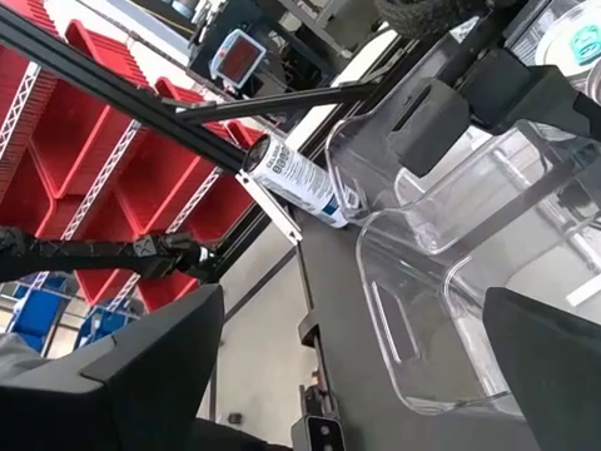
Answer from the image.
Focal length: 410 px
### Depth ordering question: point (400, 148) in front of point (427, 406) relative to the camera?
Yes.

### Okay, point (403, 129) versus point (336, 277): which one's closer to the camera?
point (403, 129)

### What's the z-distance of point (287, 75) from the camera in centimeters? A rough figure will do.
306

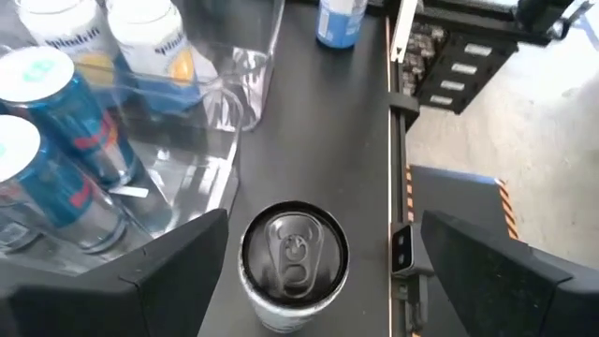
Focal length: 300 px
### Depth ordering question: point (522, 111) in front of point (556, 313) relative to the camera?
No.

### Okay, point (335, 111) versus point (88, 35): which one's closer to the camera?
point (88, 35)

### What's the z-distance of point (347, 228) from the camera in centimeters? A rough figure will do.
32

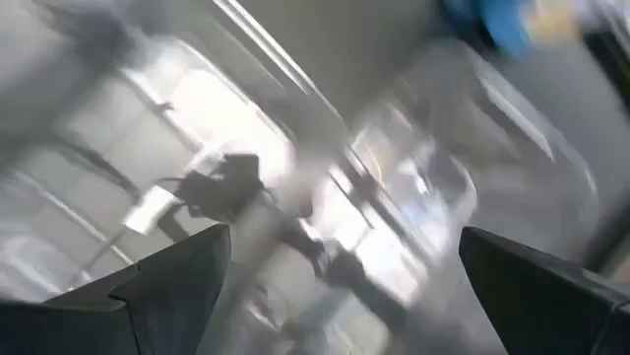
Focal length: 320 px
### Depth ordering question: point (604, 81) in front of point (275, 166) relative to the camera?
No.

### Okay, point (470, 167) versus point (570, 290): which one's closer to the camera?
point (570, 290)

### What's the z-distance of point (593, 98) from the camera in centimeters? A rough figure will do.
37

